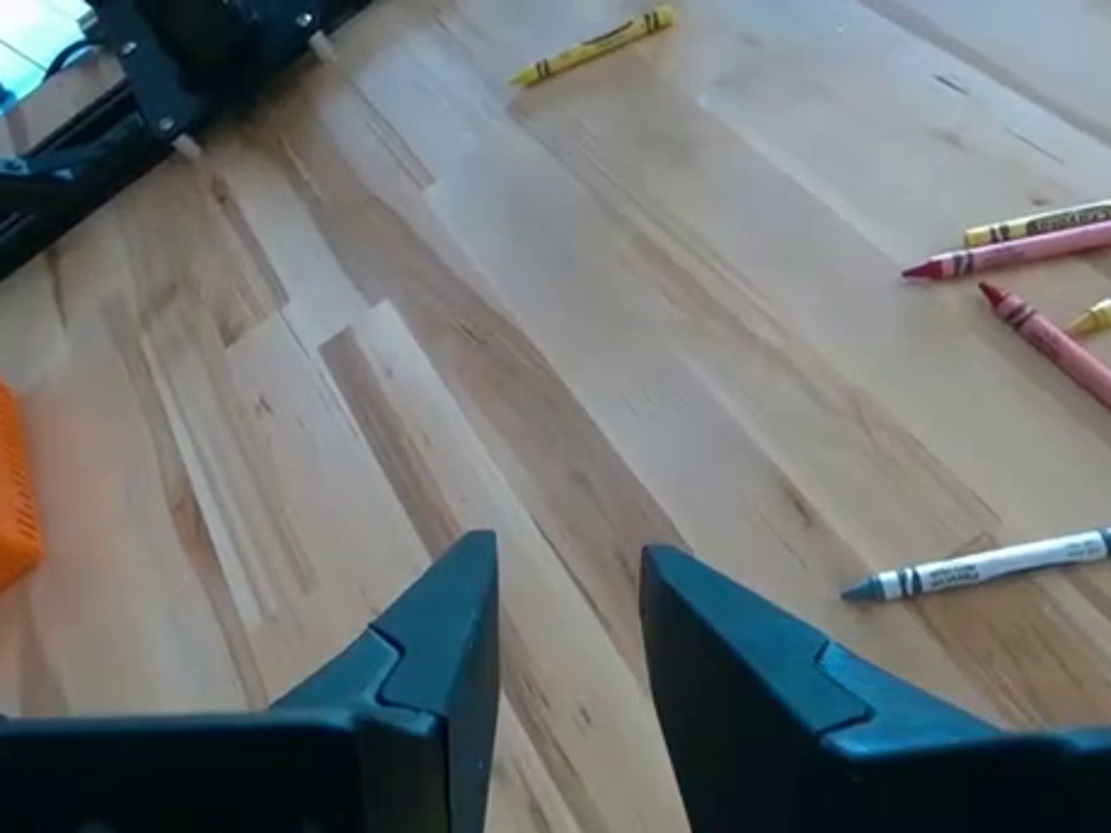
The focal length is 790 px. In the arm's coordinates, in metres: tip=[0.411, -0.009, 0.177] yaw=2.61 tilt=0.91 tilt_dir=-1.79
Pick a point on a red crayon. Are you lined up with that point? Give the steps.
Red crayon: at (1046, 337)
Spot straight below the gripper: (747, 735)
Error right in the picture ≈ 0.121 m
Error up in the picture ≈ 0.126 m
Picture right, in the arm's axes = (cos(yaw), sin(yaw)) = (cos(2.61), sin(2.61)) = (-0.862, 0.507)
Picture up, in the arm's axes = (-sin(yaw), cos(yaw)) = (-0.507, -0.862)
Move = error right × picture right + error up × picture up = 0.121 × (-0.862, 0.507) + 0.126 × (-0.507, -0.862) = (-0.168, -0.047) m
Target = tip + move = (0.411, -0.009) + (-0.168, -0.047) = (0.243, -0.056) m
Distance to move = √((-0.168)² + (-0.047)²) = 0.174 m
Lined up (within 0.02 m)? 0.174 ≥ 0.02, so no
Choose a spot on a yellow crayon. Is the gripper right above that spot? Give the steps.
Yellow crayon: at (589, 49)
Spot straight below the gripper: (747, 735)
Error right in the picture ≈ -0.034 m
Error up in the picture ≈ 0.342 m
Picture right, in the arm's axes = (cos(yaw), sin(yaw)) = (cos(2.61), sin(2.61)) = (-0.862, 0.507)
Picture up, in the arm's axes = (-sin(yaw), cos(yaw)) = (-0.507, -0.862)
Move = error right × picture right + error up × picture up = -0.034 × (-0.862, 0.507) + 0.342 × (-0.507, -0.862) = (-0.144, -0.312) m
Target = tip + move = (0.411, -0.009) + (-0.144, -0.312) = (0.267, -0.321) m
Distance to move = √((-0.144)² + (-0.312)²) = 0.344 m
Lined up (within 0.02 m)? 0.344 ≥ 0.02, so no
